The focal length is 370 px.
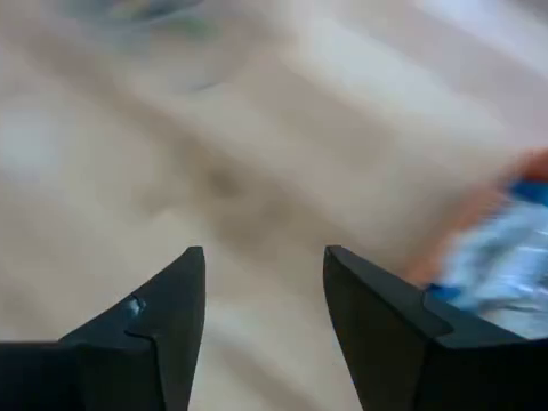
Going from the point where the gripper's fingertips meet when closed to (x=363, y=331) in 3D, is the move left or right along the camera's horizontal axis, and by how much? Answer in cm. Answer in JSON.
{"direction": "right", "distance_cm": 1.9}

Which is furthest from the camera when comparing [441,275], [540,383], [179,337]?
[441,275]

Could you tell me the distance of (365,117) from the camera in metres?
0.257

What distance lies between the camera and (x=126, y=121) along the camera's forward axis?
25.5cm

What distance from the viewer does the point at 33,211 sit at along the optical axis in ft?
0.812

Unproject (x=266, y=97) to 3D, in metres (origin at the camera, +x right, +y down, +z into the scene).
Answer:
(-0.006, -0.075, 0.258)

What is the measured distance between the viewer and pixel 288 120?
25.6 cm

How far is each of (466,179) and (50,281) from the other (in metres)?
0.288

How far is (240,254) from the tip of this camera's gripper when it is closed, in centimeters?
14.0

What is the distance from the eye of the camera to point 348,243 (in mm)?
249

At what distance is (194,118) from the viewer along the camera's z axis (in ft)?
0.839

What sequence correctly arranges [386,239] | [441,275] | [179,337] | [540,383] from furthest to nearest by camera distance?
[386,239], [441,275], [179,337], [540,383]

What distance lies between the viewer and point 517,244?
0.201 metres

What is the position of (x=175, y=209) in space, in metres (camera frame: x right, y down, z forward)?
(-0.068, 0.003, 0.249)

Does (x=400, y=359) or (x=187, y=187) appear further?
(x=187, y=187)

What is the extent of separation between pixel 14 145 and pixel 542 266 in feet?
1.114

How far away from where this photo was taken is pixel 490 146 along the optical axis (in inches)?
10.07

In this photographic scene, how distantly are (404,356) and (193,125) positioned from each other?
0.219 meters

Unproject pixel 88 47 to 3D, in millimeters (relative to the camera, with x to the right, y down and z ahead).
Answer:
(-137, -117, 260)

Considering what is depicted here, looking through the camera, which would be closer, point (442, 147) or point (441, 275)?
point (441, 275)

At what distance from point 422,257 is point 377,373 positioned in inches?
7.25

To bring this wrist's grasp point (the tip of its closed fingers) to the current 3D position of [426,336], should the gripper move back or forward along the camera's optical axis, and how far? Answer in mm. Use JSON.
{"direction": "back", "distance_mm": 47}

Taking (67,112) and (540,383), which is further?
(67,112)

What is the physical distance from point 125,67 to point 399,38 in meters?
0.194

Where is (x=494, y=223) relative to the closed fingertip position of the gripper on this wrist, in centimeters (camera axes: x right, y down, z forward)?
(11.1, -0.9, 8.7)

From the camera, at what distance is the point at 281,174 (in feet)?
0.829

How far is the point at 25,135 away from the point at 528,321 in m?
0.336
